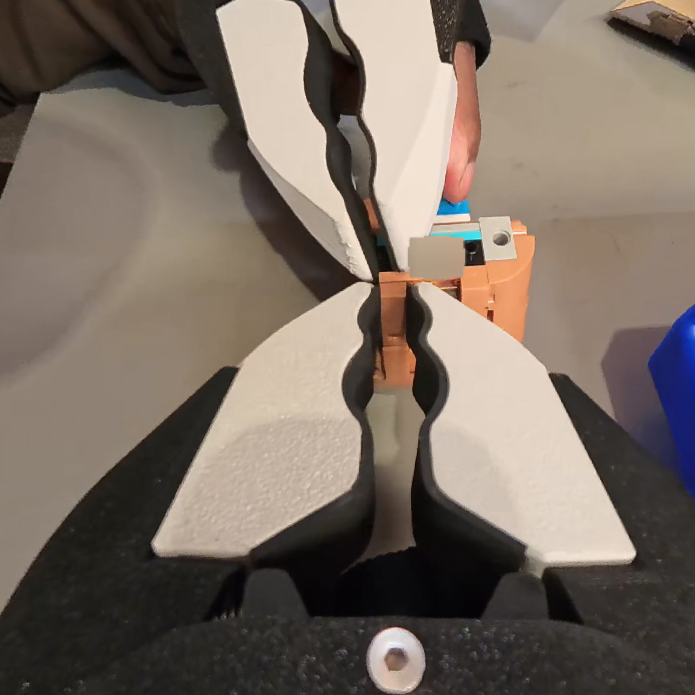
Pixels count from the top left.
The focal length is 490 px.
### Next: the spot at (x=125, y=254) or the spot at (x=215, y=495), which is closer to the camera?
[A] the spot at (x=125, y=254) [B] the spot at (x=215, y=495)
[B] the spot at (x=215, y=495)

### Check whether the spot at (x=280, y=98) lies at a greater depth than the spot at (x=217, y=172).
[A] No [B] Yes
[A] No

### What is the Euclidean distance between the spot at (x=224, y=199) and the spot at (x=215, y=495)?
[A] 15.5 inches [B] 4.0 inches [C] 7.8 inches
[C] 7.8 inches

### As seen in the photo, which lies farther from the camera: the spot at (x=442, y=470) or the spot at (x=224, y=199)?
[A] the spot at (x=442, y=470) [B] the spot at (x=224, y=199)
[B] the spot at (x=224, y=199)

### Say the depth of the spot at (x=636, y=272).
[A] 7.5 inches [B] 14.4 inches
[A] 7.5 inches

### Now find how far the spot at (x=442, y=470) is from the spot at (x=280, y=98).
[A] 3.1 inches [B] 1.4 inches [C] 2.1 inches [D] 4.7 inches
[D] 4.7 inches

